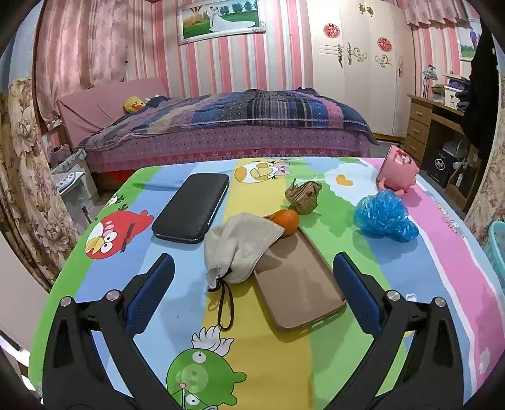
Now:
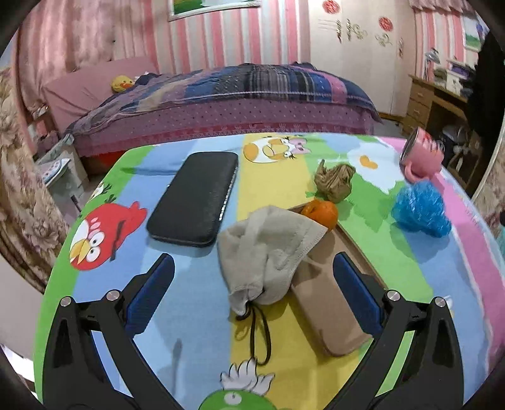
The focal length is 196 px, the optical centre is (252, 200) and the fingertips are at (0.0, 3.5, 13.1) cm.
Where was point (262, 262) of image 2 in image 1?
[231, 251]
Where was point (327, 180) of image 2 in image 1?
[294, 194]
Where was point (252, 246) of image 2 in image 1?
[226, 239]
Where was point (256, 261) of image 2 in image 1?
[227, 249]
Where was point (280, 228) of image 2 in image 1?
[248, 227]
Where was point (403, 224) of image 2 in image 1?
[367, 231]
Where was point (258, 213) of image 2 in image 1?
[235, 217]
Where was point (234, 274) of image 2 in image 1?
[211, 259]
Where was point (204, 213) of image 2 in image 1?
[197, 219]
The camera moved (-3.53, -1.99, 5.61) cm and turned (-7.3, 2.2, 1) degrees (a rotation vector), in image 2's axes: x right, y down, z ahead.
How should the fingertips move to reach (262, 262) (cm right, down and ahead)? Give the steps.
Same point in image 1: (231, 251)
Lens distortion: small
Corrected for the turn = (231, 251) rotated by (7.3, -2.2, -1) degrees = (225, 226)
Disparity in x = 225 - 262 = -37 px
Pixels from centre = 225 - 252 = -27 px
Depth = (focal length * move right - pixels from centre * move ahead) / disparity = (196 * (-3.53) - (-27) * 5.61) / (-37) = (-691.88 - (-151.47)) / (-37) = -540.41 / (-37) = 14.6 cm
Right of the camera ~ 0.8 cm
Down from the camera ~ 4.8 cm
Offset = (right, down, depth) - fingertips = (0.8, 4.8, 14.6) - (0.0, 3.5, 13.1) = (0.8, 1.3, 1.5) cm
Would closing now pinch that exact spot? maybe
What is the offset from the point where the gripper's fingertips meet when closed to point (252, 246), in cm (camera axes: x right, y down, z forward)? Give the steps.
Same point in image 1: (226, 239)
Lens distortion: small
Corrected for the turn = (226, 239) rotated by (7.3, -2.2, -1) degrees = (219, 214)
Disparity in x = 219 - 252 = -33 px
Pixels from centre = 219 - 252 = -33 px
Depth = (focal length * move right - pixels from centre * move ahead) / disparity = (196 * (-3.53) - (-33) * 5.61) / (-33) = (-691.88 - (-185.13)) / (-33) = -506.75 / (-33) = 15.4 cm
Right of the camera = (x - centre x) * depth / focal length = (252 - 252) * 15.4 / 196 = 0.0 cm
Down from the camera = (y - centre y) * depth / focal length = (246 - 200) * 15.4 / 196 = 3.6 cm
Offset = (right, down, depth) - fingertips = (0.0, 3.6, 15.4) - (0.0, 3.5, 13.1) = (0.0, 0.1, 2.3) cm
Would closing now pinch that exact spot? no
